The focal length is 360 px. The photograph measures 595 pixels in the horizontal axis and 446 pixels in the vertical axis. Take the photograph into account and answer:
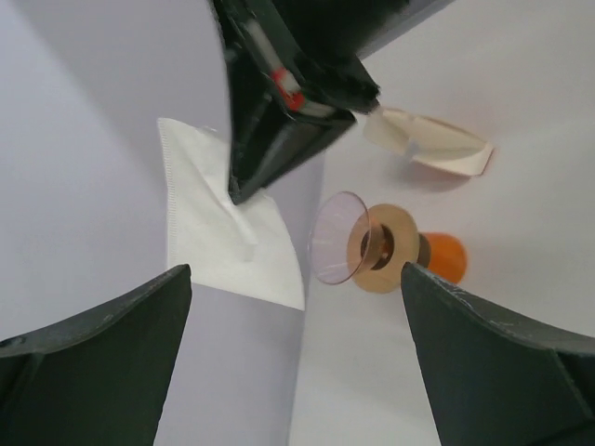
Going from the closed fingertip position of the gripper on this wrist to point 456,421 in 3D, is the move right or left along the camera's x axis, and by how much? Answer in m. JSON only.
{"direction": "right", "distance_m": 0.045}

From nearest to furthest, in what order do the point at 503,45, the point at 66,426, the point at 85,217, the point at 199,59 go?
the point at 66,426 < the point at 503,45 < the point at 85,217 < the point at 199,59

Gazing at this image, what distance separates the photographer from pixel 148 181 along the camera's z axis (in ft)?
2.207

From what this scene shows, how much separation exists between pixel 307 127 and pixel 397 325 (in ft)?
1.625

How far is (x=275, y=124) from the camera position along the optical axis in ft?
0.638

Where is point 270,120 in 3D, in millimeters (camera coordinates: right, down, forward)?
(-16, -56, 195)

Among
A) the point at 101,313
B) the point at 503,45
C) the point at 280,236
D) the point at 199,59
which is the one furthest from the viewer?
the point at 199,59

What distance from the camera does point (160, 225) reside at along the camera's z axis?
0.681 metres

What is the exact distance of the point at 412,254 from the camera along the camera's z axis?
0.433 meters

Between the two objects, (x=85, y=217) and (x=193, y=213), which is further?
(x=85, y=217)

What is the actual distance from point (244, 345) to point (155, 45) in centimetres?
62.2

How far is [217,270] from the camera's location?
0.798 ft

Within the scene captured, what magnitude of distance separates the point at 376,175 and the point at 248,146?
0.542m

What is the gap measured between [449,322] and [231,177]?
0.511ft

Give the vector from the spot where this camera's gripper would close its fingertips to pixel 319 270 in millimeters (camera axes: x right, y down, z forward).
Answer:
(26, 40, 319)

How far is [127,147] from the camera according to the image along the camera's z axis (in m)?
0.657

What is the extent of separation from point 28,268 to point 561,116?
0.791 m

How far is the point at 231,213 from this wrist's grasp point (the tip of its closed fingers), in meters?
0.097

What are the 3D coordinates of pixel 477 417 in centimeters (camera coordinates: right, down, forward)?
(4.3, 4.7, 8.7)

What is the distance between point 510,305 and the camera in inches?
18.02

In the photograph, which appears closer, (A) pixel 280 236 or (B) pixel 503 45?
(A) pixel 280 236

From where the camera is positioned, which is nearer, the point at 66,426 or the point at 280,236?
the point at 66,426

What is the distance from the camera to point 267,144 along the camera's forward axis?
200 mm

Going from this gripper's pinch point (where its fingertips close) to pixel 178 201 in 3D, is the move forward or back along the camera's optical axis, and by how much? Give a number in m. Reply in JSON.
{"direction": "forward", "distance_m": 0.098}

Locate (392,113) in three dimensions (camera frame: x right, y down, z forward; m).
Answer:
(0.139, -0.169, 0.547)

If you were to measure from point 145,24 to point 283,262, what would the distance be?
0.676 meters

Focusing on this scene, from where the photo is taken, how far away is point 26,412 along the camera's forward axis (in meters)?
0.061
